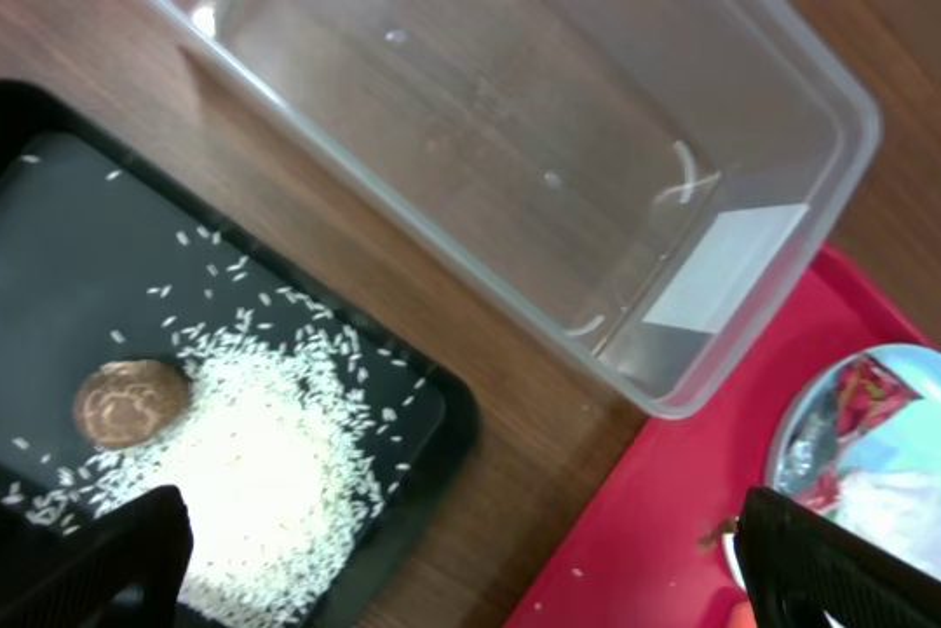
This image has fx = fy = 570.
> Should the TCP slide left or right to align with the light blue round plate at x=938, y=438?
right
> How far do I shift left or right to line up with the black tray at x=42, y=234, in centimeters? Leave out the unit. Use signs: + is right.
-21
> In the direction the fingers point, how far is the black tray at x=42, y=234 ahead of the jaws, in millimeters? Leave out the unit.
191
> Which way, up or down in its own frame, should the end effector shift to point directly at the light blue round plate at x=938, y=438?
down
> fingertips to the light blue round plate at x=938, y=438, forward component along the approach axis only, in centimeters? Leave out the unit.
24
